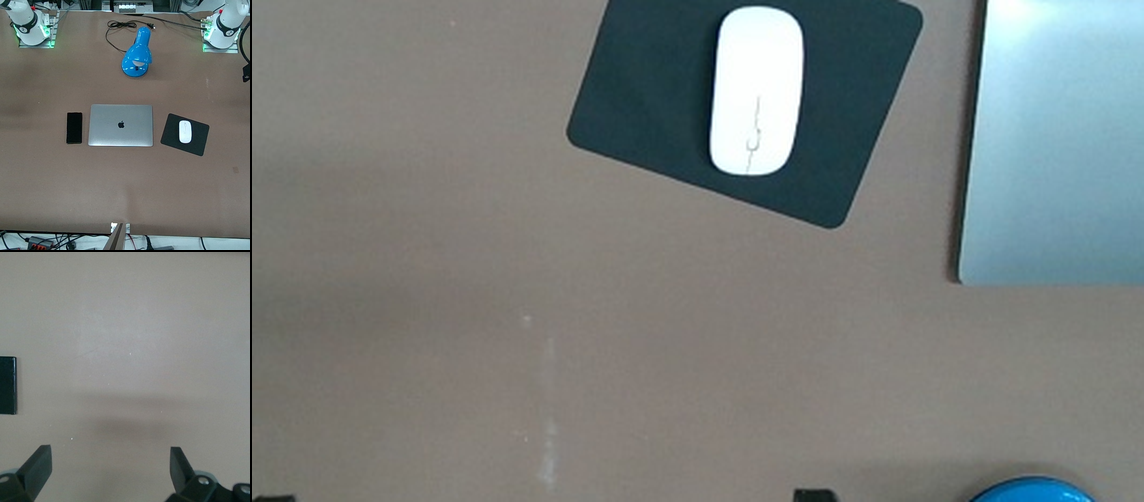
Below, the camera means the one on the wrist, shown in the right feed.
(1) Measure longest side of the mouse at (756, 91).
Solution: 113 millimetres
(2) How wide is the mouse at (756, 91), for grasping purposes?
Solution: 58 millimetres
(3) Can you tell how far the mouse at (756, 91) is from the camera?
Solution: 557 millimetres
